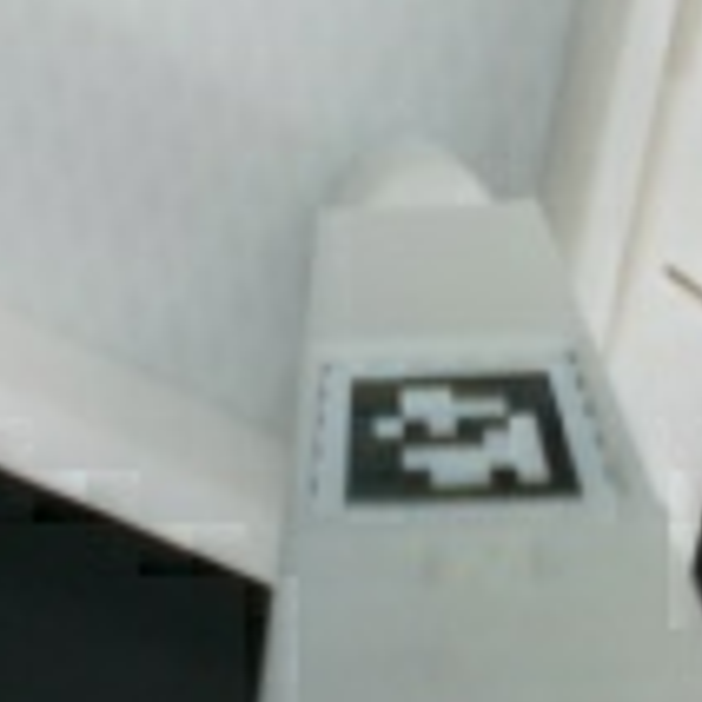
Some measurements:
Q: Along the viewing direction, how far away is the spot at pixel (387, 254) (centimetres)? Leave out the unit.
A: 13.1
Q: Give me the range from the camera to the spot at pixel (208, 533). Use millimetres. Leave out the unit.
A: 156
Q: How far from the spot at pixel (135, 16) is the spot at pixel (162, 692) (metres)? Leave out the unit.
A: 0.067
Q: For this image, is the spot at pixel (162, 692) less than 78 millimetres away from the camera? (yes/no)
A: No
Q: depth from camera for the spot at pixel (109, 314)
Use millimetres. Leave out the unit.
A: 177
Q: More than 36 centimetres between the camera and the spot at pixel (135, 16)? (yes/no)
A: No
